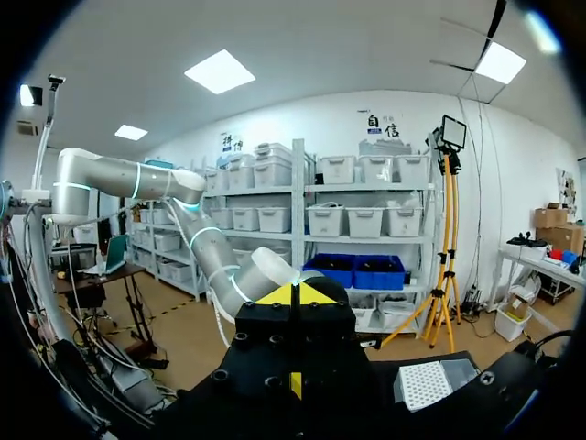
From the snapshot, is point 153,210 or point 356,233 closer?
point 356,233

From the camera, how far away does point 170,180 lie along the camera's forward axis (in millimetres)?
464

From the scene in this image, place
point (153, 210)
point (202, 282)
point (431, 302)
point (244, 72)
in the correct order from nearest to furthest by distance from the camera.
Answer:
point (431, 302) → point (244, 72) → point (202, 282) → point (153, 210)

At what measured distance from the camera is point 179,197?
502 millimetres

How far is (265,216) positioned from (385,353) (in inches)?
64.56

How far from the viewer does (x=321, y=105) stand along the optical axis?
6.887 feet

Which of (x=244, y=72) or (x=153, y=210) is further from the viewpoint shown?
(x=153, y=210)

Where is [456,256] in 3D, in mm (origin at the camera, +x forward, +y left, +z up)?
(1573, -1779, -464)

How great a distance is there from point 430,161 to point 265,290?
1.595 meters

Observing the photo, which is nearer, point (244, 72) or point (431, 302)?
point (431, 302)

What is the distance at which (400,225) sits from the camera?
1307 millimetres

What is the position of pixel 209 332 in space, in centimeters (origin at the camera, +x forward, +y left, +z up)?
(146.7, 84.4, -113.1)

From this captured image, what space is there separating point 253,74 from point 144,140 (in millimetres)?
2952

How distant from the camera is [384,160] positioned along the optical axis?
1.403 metres

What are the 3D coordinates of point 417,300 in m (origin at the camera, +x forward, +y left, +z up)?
(1.572, -1.254, -0.887)

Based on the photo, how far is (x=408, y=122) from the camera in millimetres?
1753

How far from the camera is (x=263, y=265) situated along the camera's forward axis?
1.150 ft

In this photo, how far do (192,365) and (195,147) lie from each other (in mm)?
3083

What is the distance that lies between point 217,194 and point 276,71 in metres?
1.492

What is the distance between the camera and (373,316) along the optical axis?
5.177ft

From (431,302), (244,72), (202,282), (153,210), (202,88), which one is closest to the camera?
(431,302)

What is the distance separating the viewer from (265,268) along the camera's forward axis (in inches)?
13.69

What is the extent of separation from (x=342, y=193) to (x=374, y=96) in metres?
1.292
